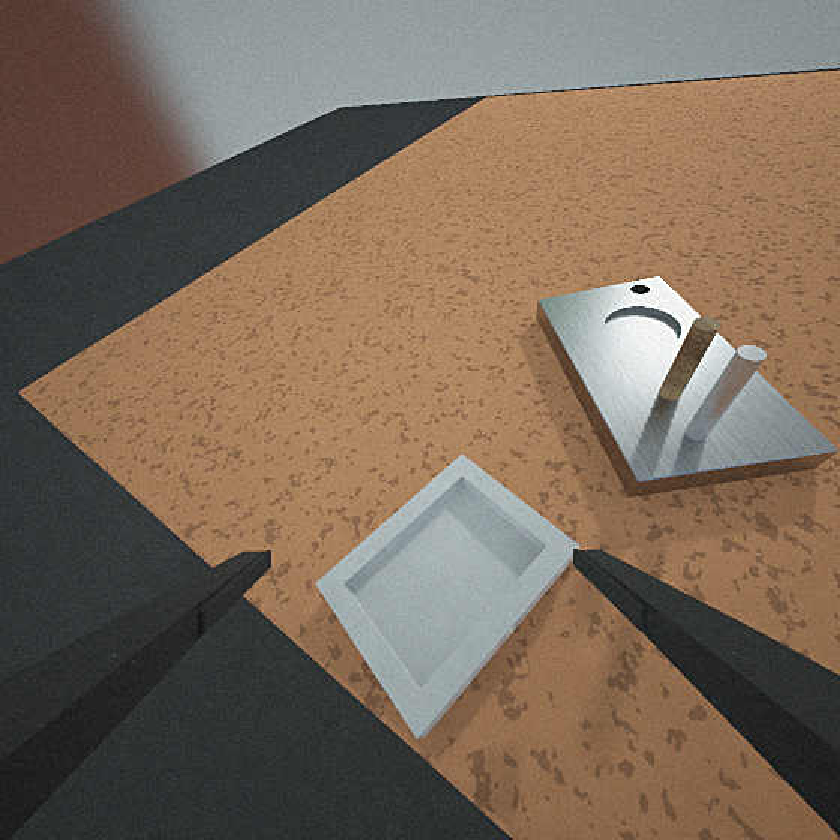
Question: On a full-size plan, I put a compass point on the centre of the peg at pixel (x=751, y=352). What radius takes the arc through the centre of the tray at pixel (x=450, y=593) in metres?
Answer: 0.133 m.

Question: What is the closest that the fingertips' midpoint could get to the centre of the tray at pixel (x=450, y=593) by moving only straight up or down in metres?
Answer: 0.007 m.

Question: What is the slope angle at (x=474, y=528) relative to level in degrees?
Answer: 0°.

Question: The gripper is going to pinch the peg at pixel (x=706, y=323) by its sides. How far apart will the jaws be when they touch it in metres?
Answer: 0.010 m.

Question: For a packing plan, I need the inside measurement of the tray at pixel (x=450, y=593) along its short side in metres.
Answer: 0.048 m.

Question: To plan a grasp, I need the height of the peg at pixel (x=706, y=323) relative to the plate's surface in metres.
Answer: 0.043 m.

